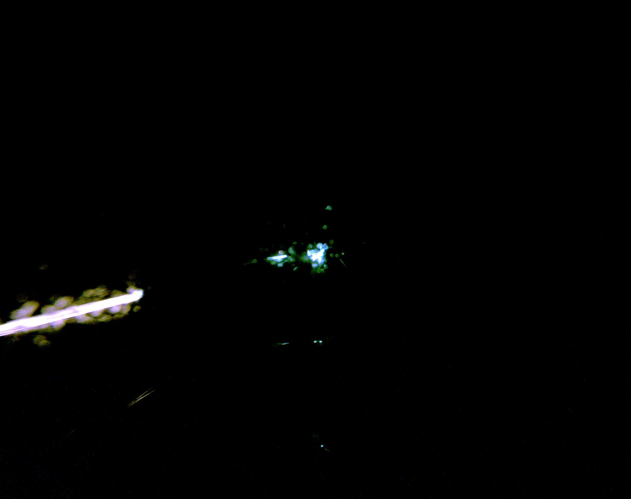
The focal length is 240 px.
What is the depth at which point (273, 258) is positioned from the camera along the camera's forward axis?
3357 cm

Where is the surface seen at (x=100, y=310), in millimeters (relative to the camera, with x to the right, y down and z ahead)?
(-3857, 1081, 4154)

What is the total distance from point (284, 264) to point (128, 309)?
97.2ft

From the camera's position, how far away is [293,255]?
34056mm

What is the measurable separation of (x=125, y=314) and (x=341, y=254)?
130 feet

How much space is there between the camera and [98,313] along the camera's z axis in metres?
4.15

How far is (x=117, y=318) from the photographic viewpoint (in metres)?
4.25

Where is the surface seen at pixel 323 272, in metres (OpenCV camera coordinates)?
(0.26, 1.59, 15.89)

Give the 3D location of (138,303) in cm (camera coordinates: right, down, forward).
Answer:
(-333, 100, 434)

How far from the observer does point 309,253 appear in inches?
2433

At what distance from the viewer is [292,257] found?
112ft

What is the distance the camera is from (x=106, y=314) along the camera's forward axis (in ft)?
13.7

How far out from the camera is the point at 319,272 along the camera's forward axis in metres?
15.6

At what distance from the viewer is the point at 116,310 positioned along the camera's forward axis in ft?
13.9
